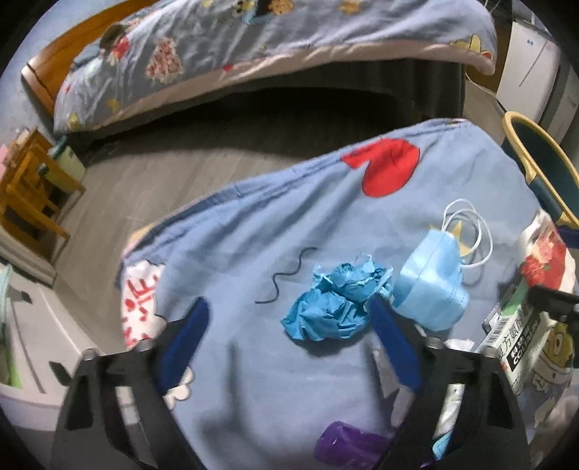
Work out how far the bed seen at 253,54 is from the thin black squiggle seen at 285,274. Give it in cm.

50.0

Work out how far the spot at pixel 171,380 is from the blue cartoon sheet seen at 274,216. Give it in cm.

14.4

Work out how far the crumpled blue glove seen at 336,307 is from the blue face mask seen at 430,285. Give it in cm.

6.1

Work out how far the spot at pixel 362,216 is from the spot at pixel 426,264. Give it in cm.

7.1

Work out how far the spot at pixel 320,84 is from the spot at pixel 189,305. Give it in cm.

54.0

